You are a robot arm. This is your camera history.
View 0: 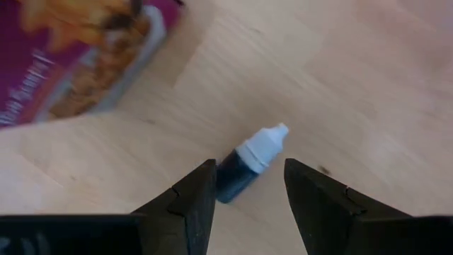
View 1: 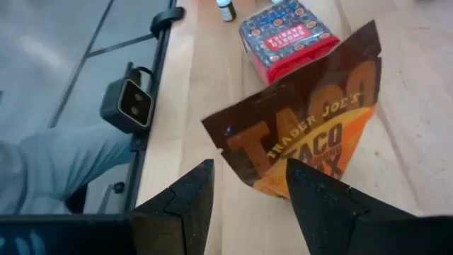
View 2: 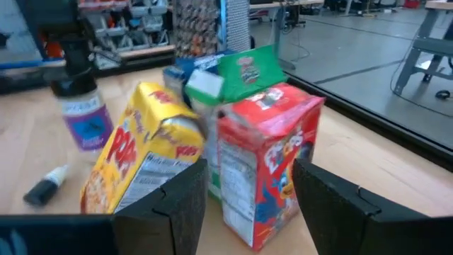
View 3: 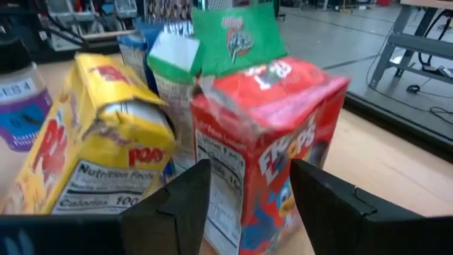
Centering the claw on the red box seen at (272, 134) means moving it 0.6 centimeters to the right and 2.5 centimeters up.
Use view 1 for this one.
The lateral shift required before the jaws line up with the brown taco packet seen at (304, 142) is 2.7 centimeters to the right.
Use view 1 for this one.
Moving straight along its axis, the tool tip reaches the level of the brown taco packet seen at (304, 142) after 0.7 centimeters.
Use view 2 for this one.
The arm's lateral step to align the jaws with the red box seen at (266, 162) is 1.3 centimeters to the right.
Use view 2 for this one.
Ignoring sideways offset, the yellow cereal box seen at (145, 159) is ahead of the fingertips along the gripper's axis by 3.3 centimeters.
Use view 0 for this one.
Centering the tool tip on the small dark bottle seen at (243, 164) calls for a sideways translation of 0.2 centimeters to the left.
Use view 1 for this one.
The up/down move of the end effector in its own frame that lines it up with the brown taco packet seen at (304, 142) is 1.0 centimeters up.
